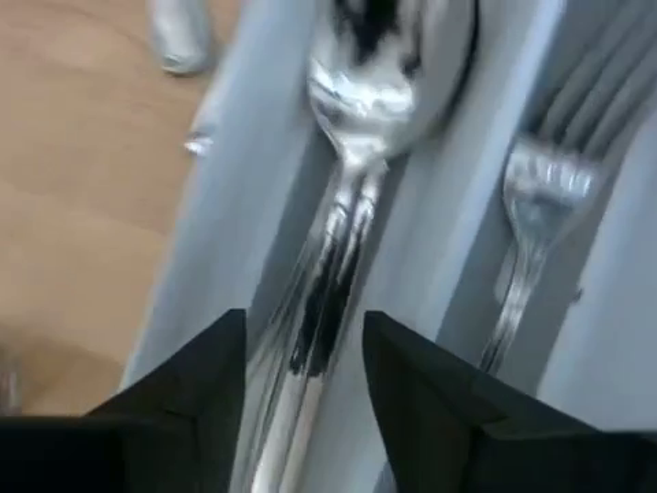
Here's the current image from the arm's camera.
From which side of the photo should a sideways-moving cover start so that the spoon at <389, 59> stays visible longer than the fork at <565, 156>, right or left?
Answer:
right
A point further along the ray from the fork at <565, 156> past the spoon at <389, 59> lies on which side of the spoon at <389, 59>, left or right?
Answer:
left
